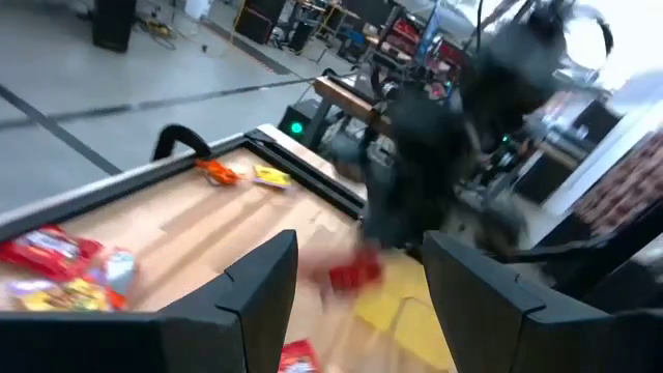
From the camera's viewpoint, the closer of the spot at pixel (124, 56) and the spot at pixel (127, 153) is the spot at pixel (127, 153).
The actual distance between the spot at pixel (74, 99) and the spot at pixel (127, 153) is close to 2.0 feet.
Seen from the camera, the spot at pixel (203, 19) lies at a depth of 16.0 feet.
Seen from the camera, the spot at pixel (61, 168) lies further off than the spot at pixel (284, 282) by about 5.1 feet.
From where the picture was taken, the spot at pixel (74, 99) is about 7.0 feet away.
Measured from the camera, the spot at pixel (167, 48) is 11.8 feet away.
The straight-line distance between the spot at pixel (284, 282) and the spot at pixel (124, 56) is 11.8 feet.
